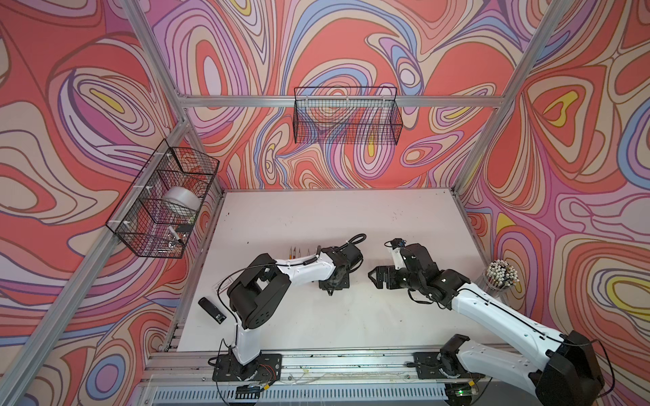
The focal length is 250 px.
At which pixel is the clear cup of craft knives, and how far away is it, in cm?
(499, 275), 74.3 cm
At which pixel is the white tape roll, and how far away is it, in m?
(182, 201), 0.739 m
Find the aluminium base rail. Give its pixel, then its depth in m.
(308, 379), 0.739 m
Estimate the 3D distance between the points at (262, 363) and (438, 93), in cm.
110.0
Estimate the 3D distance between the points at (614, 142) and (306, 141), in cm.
91.7
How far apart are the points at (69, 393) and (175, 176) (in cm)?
56.4
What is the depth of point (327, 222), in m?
1.097
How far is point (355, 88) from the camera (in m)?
0.910
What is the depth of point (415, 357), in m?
0.763
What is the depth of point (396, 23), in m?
0.764
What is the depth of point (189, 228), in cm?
75.8
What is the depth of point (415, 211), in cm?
114.1
